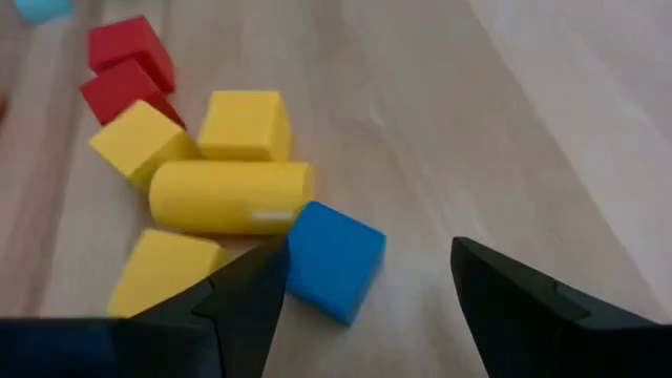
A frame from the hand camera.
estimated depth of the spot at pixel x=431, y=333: 12.3 cm.
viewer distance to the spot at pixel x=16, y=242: 15.5 cm.
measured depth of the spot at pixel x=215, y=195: 13.0 cm.
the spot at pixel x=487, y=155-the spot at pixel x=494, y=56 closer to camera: The spot at pixel x=487, y=155.
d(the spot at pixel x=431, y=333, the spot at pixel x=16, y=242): 18.6 cm.
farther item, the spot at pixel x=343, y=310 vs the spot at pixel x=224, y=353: The spot at pixel x=343, y=310.
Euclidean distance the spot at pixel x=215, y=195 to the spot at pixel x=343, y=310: 6.4 cm.
